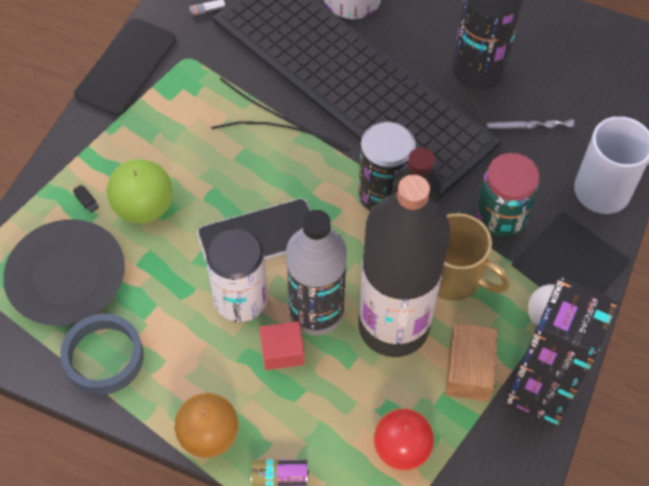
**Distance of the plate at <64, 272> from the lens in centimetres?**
133

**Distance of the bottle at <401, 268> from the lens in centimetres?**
109

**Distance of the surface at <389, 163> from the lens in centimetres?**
127

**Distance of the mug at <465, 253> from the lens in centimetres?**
135

